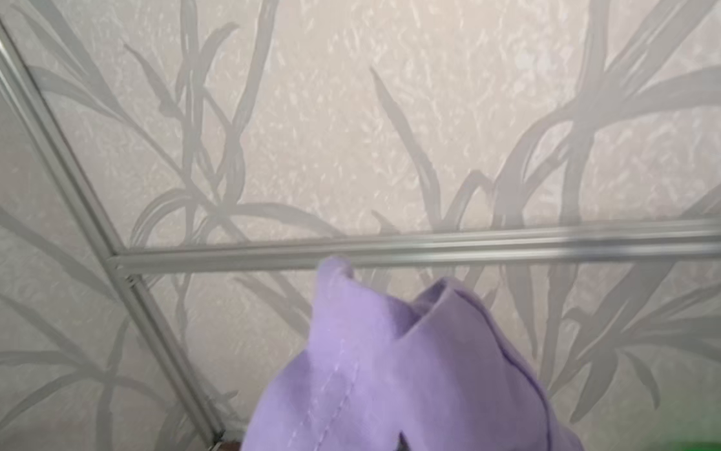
Check whether the spot at (505, 86) lies at a greater depth than the spot at (227, 266).
no
Compute the depth of the spot at (117, 417) in camera coordinates. In mm, please. No need to be exact.
about 858 millimeters
Guess how far the spot at (626, 305) is from the lens. In mm, please. No need to be exact.
about 475 millimeters
I'd like the distance from the camera to the spot at (104, 364). In mm, please. No need to be exact.
about 847 millimeters
Tell me which of the spot at (354, 178) and the spot at (536, 61) is more distant from the lens.
the spot at (354, 178)
I want to know how far the spot at (354, 178) is from the spot at (227, 266). In mm, please. No need to be exact.
about 283 millimeters
